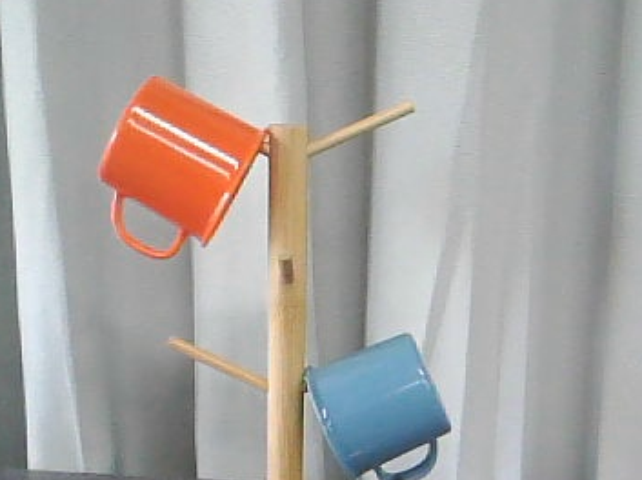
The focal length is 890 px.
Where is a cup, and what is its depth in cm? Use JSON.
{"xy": [179, 157], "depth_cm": 45.7}
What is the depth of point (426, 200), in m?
0.63
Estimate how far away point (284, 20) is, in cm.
57.9
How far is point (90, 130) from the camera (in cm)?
64.2
